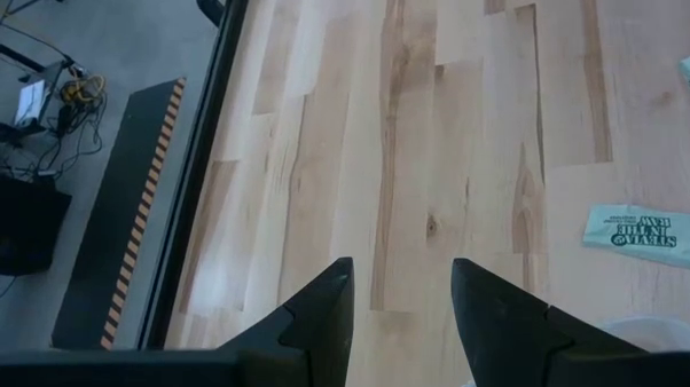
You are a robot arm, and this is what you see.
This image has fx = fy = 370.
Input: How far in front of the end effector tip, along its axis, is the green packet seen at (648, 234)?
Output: 11.3 centimeters
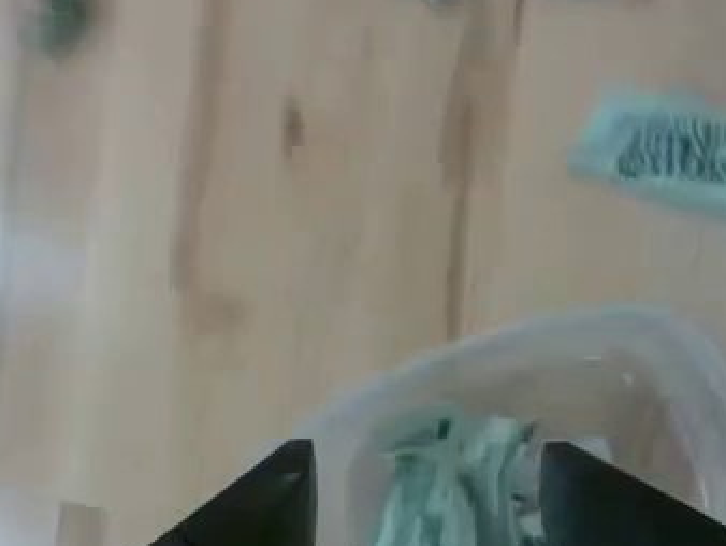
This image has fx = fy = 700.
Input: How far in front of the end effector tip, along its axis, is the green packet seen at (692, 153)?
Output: 12.7 centimeters
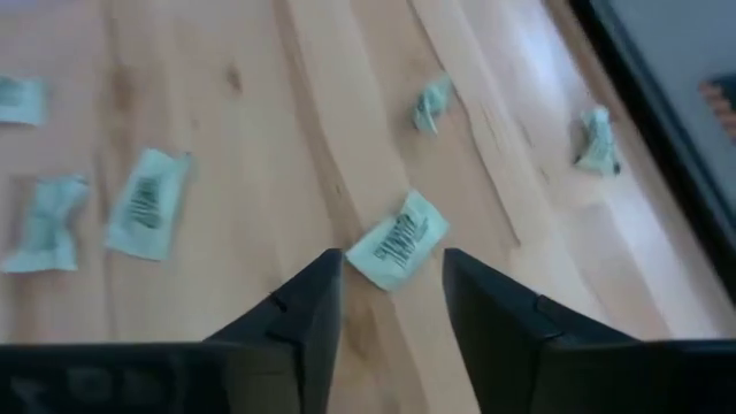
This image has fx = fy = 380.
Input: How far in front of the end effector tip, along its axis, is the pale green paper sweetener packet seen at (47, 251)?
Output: 6.9 centimeters
